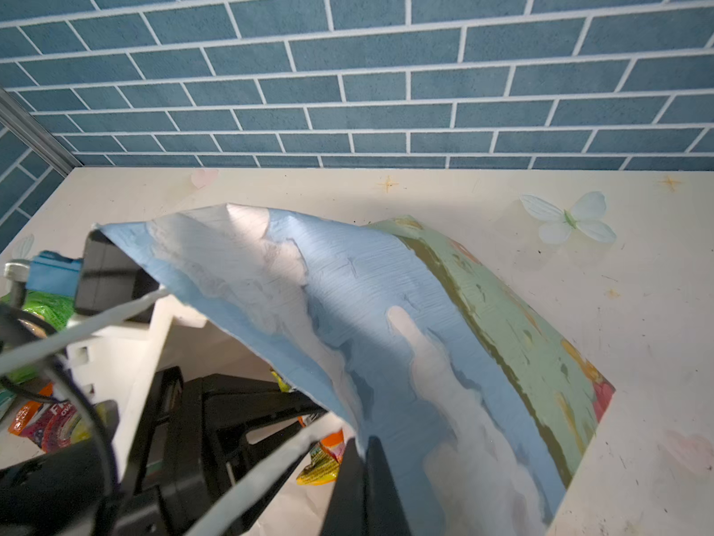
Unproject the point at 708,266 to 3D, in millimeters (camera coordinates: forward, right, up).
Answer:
(334, 396, 2)

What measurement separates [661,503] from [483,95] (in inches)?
16.69

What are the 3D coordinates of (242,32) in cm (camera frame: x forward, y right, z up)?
(38.5, -14.0, 27.0)

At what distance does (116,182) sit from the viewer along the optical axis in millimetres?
563

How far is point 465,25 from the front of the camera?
1.101 ft

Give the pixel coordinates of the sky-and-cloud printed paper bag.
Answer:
(388,325)

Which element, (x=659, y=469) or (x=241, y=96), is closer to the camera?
(x=659, y=469)

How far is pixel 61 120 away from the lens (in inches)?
22.04

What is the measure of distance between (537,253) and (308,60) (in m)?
0.367

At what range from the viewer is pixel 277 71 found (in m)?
0.413

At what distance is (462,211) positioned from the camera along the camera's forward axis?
16.37 inches

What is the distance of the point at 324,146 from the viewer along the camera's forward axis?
496mm

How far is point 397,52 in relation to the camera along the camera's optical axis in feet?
1.208

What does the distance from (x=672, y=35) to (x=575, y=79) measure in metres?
0.081

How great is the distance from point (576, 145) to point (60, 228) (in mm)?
820

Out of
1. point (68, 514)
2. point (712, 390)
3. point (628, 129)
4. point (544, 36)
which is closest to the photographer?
point (68, 514)

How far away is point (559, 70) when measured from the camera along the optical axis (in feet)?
1.160

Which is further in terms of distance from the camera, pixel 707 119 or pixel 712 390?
pixel 707 119
